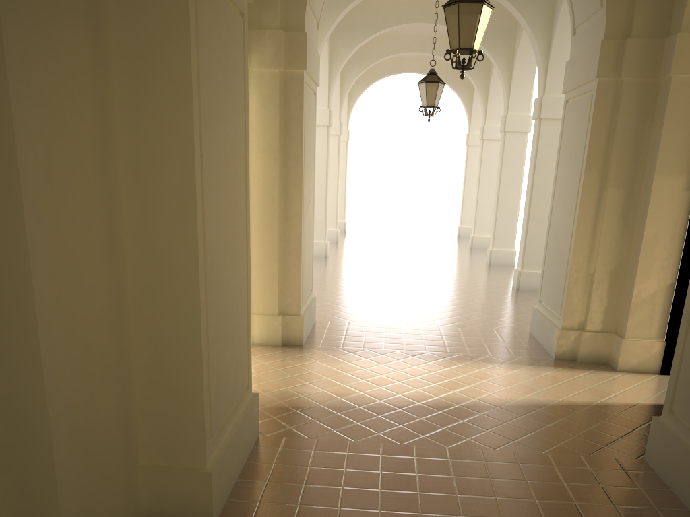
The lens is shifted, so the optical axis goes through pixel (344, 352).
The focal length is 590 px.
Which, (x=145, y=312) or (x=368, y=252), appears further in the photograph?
(x=368, y=252)

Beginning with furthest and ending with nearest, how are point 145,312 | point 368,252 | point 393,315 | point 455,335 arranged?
point 368,252 → point 393,315 → point 455,335 → point 145,312

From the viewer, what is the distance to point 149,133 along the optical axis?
3.40m

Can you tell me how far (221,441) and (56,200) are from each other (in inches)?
83.3

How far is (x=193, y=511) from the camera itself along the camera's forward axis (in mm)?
4049

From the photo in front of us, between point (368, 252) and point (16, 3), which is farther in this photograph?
point (368, 252)

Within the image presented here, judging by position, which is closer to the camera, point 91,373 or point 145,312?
point 91,373

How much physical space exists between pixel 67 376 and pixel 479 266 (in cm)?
1461

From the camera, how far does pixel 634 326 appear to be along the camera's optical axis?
7.61m

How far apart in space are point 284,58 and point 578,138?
395 cm

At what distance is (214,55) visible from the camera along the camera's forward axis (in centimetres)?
368

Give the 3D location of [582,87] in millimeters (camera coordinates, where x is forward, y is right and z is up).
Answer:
(7741, 3116, 3476)

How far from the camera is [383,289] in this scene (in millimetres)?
12614

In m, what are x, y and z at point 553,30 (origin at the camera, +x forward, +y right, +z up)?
(11.57, 4.09, 6.32)

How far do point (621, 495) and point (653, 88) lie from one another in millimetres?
5143

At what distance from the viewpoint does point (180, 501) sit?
4.03 metres

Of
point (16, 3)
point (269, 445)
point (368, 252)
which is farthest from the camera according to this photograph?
point (368, 252)

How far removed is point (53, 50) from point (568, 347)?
7.09m

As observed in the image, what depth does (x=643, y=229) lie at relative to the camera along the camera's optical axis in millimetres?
7301

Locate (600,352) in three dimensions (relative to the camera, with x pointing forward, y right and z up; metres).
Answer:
(8.01, 3.46, 0.00)

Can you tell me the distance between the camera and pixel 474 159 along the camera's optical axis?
76.2ft

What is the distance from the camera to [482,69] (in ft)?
61.9

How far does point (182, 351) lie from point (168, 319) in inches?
8.7
